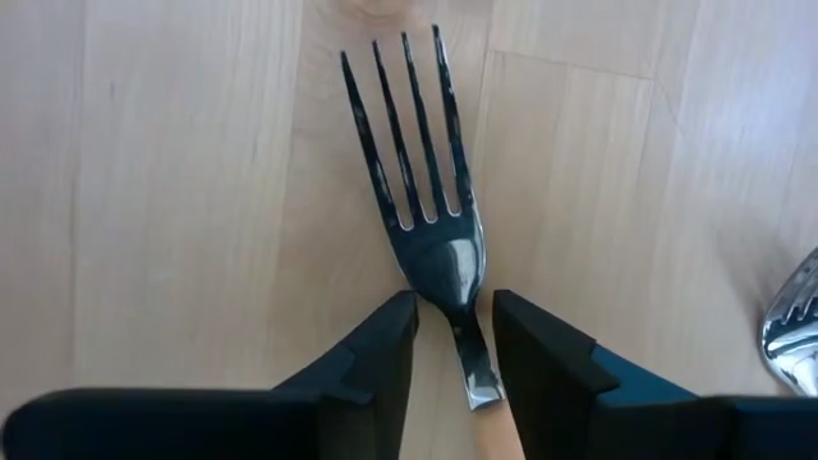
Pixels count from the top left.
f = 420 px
Q: Camera distance of the orange-handled fork at x=447, y=261? No need to be exact.
A: ~10 cm
